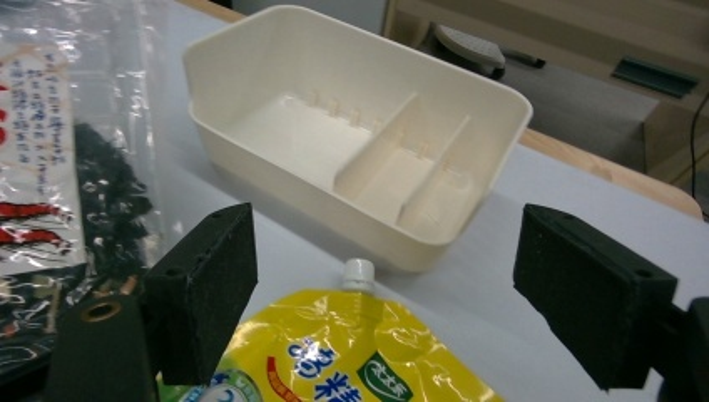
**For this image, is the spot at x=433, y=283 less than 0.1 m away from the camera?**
Nope.

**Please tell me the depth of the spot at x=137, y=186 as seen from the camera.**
27.9 cm.

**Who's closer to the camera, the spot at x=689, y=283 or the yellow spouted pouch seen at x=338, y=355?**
The yellow spouted pouch seen at x=338, y=355.

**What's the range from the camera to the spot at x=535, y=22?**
116.6 cm.

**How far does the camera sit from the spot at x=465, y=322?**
24.1 cm.

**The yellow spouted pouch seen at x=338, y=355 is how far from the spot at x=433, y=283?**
8.8 cm.

